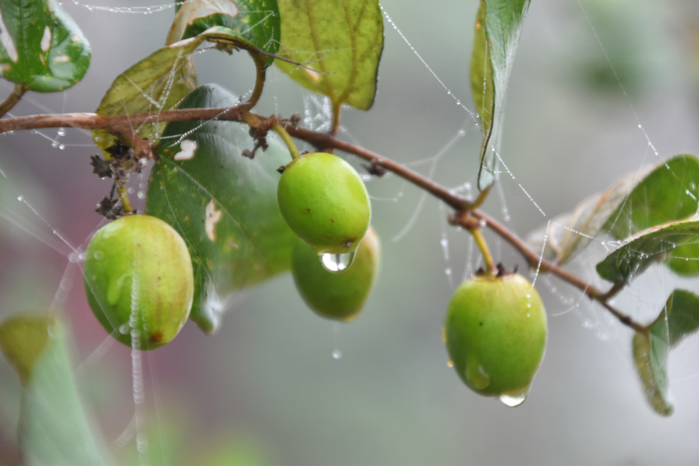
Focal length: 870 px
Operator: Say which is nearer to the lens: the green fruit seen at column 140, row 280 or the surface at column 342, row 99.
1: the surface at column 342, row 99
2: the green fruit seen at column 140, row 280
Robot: 2
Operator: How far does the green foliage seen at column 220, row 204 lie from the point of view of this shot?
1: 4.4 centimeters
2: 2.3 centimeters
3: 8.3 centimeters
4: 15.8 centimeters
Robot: 4
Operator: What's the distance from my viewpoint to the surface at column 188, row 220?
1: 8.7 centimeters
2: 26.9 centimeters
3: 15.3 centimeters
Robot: 3
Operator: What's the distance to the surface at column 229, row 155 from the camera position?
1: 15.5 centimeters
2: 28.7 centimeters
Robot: 1
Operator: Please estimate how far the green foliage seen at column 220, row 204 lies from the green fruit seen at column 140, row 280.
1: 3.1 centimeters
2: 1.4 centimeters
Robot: 1
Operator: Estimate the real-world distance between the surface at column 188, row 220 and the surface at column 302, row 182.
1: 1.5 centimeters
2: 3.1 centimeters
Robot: 2
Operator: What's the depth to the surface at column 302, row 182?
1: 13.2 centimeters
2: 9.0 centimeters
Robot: 1
